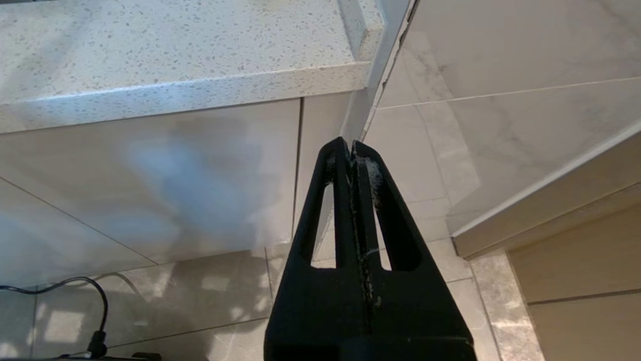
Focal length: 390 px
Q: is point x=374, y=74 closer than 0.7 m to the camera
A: Yes.
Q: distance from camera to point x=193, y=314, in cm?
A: 94.5 cm.
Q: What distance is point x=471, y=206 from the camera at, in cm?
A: 71.3 cm.
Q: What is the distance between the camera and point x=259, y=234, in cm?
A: 83.7 cm.
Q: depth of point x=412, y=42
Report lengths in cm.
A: 26.0 cm.
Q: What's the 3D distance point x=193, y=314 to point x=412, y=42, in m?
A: 0.883 m.
